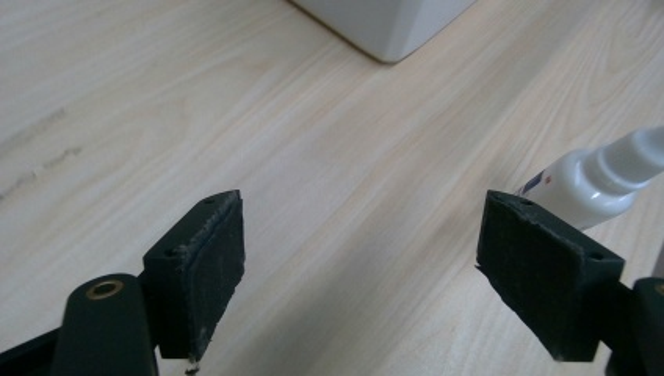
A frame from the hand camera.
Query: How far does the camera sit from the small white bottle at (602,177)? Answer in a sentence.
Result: The small white bottle at (602,177) sits about 12.6 cm away.
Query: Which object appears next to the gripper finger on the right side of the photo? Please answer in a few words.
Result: A white bottle
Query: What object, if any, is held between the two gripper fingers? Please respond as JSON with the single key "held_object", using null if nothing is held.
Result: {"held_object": null}
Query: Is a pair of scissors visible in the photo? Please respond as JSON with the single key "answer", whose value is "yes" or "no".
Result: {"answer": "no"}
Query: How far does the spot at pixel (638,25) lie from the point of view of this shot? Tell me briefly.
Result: Close to 27.2 cm.
